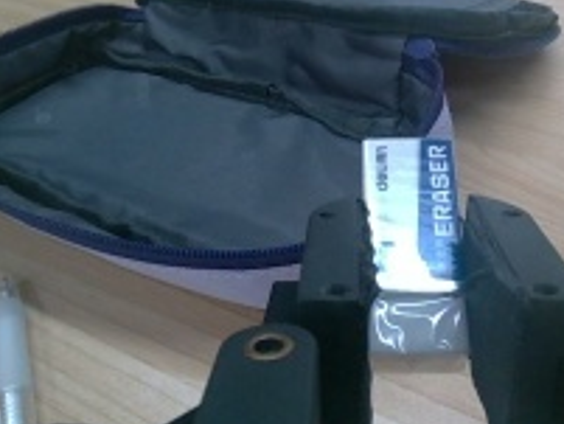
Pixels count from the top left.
In this image, the pen at pixel [12, 352] is behind the eraser at pixel [411, 214] by roughly 11.3 centimetres.
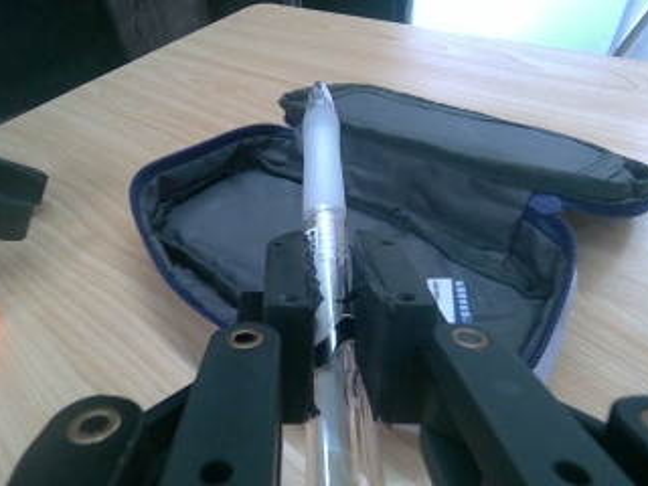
In this image, the spot at pixel [53, 215] is behind the spot at pixel [491, 258] by roughly 6.7 centimetres.
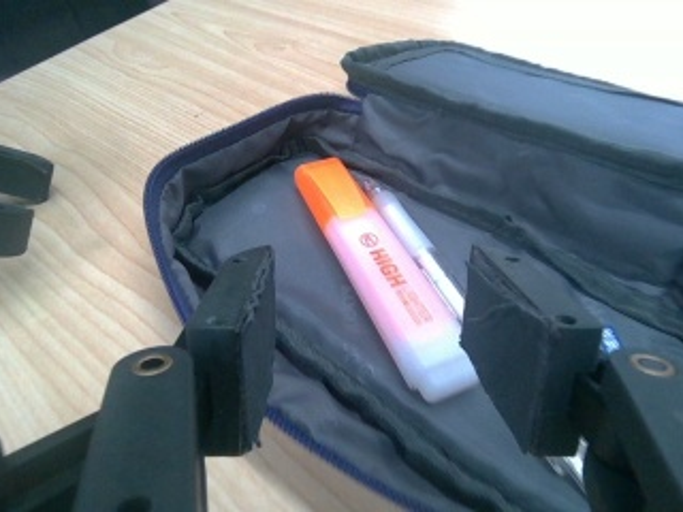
In this image, the spot at pixel [679, 30] is behind the open pencil case at pixel [543, 129] by roughly 11.5 centimetres.
